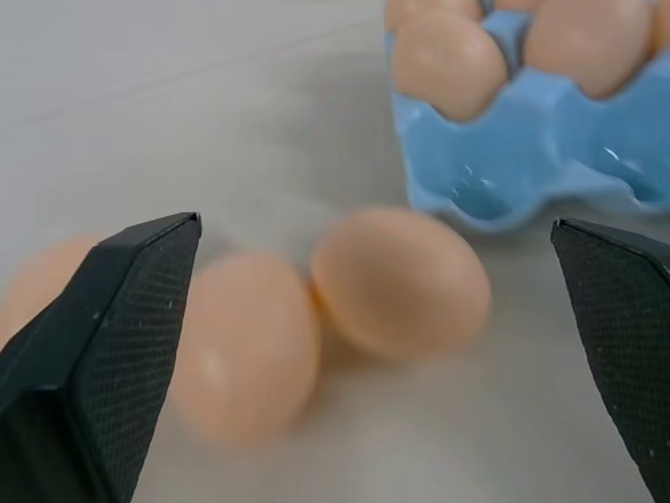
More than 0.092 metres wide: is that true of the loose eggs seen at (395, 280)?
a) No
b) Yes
a
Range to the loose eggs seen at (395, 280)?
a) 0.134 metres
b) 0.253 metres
a
